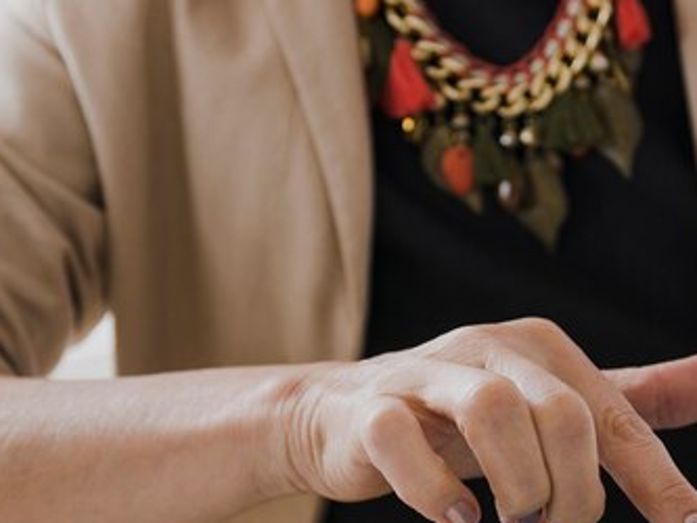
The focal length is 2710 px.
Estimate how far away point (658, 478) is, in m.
0.969
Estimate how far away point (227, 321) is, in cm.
126.5
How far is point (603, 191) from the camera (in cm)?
125.4
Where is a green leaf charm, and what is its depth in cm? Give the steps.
Pixel: (618, 126)
Edge pixels: (612, 84), (628, 174)
Size in the image = sqrt((628 - 612)^2 + (174 - 84)^2) = 91 px
True size: about 4.2 cm
Distance = focal length * true size / size in the image = 2710 * 4.2 / 91 = 125.1 cm
